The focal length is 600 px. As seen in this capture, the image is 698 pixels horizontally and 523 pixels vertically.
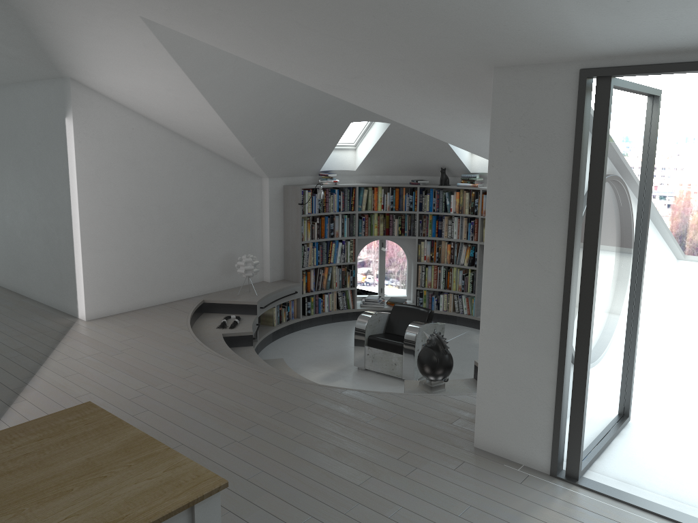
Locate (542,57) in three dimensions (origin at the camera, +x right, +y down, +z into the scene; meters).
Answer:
(1.08, -1.04, 3.37)

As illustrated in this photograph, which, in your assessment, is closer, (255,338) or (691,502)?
(691,502)

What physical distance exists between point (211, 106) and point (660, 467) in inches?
188

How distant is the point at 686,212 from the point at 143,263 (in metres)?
17.2

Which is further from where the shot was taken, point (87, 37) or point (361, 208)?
point (361, 208)

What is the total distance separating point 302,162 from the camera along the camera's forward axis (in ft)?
27.2

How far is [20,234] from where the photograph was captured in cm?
754

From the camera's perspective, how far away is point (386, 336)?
281 inches

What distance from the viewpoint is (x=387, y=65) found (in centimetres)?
398

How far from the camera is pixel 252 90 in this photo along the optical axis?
5927 millimetres

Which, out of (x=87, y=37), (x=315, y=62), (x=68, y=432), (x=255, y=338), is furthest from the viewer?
(x=255, y=338)

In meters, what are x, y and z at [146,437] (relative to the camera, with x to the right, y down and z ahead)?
(-0.83, 0.80, 2.48)

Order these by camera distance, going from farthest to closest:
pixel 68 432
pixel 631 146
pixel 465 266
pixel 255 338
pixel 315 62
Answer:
pixel 631 146 → pixel 465 266 → pixel 255 338 → pixel 315 62 → pixel 68 432

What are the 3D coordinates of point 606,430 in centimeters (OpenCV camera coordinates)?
(504, 366, 1183)

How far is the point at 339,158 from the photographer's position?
349 inches

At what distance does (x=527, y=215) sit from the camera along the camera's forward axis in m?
3.59

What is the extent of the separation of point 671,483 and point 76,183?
5954 mm

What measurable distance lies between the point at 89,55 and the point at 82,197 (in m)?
1.69

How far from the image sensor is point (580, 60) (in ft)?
10.8

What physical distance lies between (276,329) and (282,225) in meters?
1.48

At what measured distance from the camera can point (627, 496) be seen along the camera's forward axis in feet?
11.3

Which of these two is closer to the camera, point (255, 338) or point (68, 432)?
point (68, 432)

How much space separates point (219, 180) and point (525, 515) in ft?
18.8
